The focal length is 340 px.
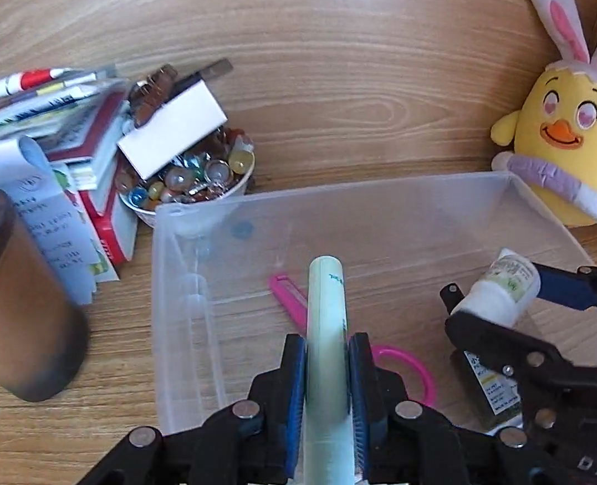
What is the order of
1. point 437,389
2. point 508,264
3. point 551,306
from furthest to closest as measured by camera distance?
point 551,306
point 437,389
point 508,264

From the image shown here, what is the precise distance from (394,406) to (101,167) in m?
0.211

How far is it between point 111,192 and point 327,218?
15.8 centimetres

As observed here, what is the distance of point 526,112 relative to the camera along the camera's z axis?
288 mm

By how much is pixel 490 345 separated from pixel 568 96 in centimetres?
27.9

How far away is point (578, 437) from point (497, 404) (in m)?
0.082

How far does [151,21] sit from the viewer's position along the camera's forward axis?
20.8cm

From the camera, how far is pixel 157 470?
59 mm

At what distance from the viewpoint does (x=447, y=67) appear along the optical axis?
286 mm

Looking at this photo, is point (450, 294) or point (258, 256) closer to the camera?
point (450, 294)

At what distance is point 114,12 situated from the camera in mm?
192

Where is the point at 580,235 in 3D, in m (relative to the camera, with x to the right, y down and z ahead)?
(0.317, -0.013, 0.287)

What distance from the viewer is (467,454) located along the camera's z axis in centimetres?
6.0

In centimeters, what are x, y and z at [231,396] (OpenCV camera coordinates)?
(-4.0, 8.8, 18.0)

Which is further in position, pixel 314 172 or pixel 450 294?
pixel 314 172

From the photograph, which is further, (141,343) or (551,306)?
(551,306)

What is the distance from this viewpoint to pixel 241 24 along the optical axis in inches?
9.06

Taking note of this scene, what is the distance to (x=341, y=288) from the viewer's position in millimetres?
138

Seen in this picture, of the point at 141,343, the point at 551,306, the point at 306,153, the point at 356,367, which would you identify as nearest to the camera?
the point at 356,367

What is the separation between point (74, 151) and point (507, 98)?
42.3 centimetres

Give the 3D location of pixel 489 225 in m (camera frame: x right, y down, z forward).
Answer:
(0.162, -0.016, 0.257)

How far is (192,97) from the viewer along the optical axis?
0.200m

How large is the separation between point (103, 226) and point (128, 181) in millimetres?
39
